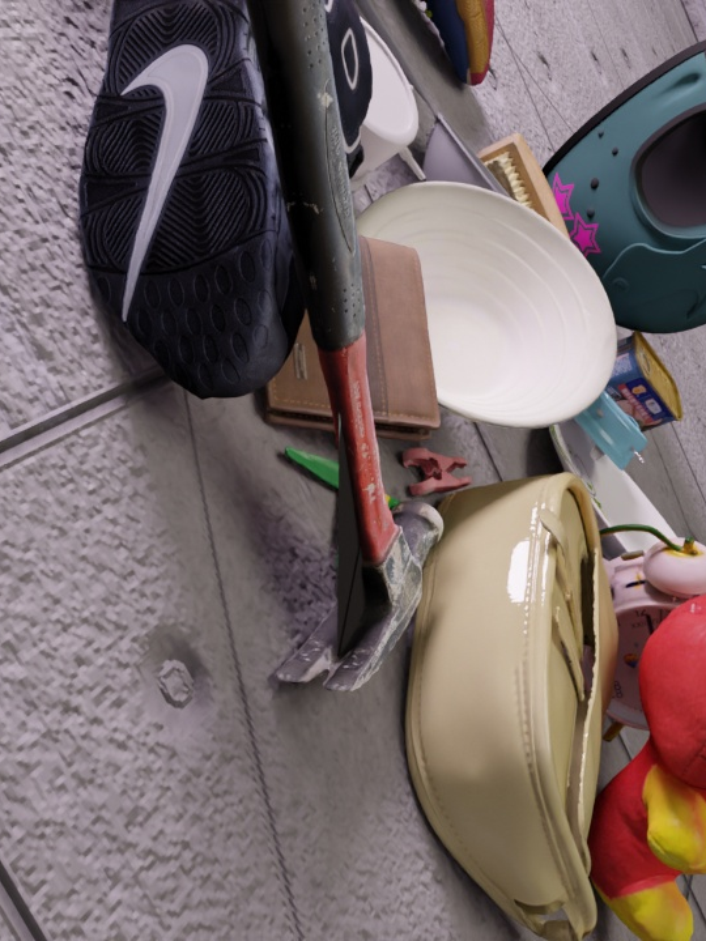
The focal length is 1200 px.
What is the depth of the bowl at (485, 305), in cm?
72.9
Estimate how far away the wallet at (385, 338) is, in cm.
62.9
